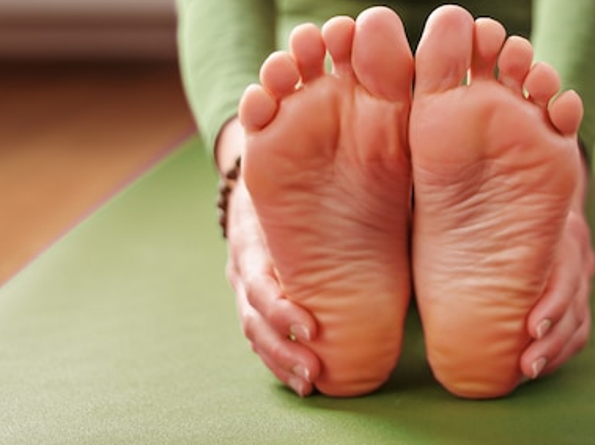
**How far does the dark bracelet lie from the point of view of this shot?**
From where the picture was taken, the dark bracelet is about 1.27 m away.

